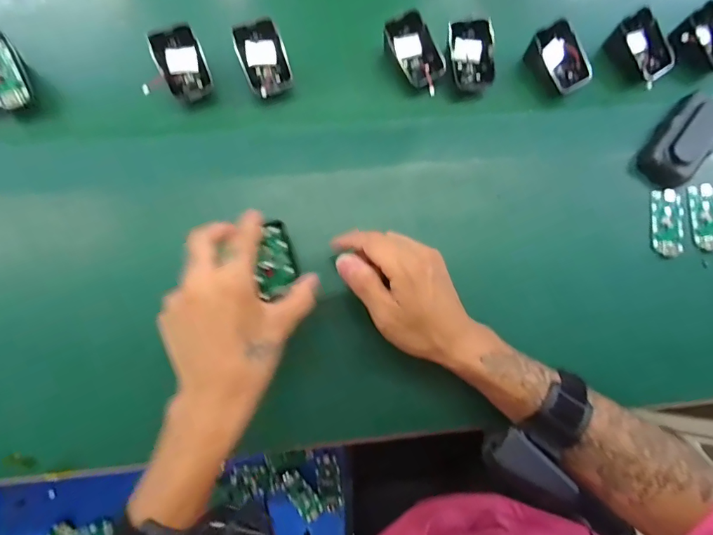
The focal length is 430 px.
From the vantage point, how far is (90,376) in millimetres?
412

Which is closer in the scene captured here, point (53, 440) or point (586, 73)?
point (53, 440)

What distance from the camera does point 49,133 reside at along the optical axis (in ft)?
1.408

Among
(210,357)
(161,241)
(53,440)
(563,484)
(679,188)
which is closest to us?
(210,357)

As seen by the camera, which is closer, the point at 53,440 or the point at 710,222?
the point at 53,440

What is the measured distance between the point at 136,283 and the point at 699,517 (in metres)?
0.532

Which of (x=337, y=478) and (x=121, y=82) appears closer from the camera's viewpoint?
(x=121, y=82)

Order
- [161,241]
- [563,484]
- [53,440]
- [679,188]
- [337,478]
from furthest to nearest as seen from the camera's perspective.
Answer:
1. [337,478]
2. [161,241]
3. [679,188]
4. [53,440]
5. [563,484]

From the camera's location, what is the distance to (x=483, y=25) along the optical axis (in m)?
0.419

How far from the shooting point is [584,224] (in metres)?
0.477

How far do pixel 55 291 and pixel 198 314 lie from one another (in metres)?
0.232

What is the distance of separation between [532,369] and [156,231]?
416 millimetres

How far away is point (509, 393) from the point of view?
33.3cm

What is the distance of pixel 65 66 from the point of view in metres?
0.434

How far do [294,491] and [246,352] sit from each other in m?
0.371

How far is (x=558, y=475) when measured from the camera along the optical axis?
12.74 inches

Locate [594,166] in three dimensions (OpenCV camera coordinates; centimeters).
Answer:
(25.3, -10.9, 45.1)

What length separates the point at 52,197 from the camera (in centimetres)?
42.7

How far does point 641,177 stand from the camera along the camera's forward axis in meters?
0.429

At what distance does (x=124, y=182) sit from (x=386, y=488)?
0.472 m

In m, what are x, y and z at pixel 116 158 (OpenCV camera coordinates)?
(-0.262, -0.120, 0.461)

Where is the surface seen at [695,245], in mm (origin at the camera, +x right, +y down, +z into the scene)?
(335, -23, 420)

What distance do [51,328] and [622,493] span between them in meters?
0.500
